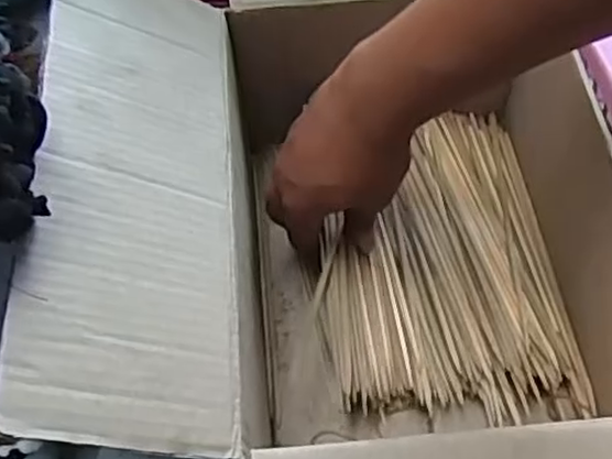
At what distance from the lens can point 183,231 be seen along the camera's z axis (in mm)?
391

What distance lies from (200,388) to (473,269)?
0.234 meters

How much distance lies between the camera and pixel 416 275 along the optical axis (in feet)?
1.691

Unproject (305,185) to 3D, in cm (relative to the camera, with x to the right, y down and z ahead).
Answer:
(0.0, -2.6, 44.7)

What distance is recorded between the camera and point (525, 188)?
567 millimetres

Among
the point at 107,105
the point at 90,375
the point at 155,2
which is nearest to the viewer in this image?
the point at 90,375

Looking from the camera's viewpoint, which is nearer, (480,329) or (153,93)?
(153,93)

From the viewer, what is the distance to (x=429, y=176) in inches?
21.60

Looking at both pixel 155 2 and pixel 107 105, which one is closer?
pixel 107 105

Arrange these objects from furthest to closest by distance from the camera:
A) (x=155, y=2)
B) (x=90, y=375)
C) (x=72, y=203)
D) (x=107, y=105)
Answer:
(x=155, y=2), (x=107, y=105), (x=72, y=203), (x=90, y=375)

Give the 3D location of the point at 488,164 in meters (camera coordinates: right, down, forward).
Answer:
(0.137, -0.049, 0.573)

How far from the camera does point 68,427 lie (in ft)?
1.018

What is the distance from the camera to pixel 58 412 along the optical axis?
311mm

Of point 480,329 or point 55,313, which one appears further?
point 480,329

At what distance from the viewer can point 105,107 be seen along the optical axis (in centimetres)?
40.3

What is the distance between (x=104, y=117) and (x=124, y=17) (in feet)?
0.266

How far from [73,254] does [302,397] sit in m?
0.209

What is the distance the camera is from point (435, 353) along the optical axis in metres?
0.483

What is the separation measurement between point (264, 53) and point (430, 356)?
0.776 ft

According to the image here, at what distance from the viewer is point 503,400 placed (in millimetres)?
479

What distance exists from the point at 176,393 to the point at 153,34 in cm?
21.9

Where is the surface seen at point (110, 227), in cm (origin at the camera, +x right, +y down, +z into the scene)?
(-9.3, -0.1, 36.8)

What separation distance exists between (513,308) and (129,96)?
0.888 feet
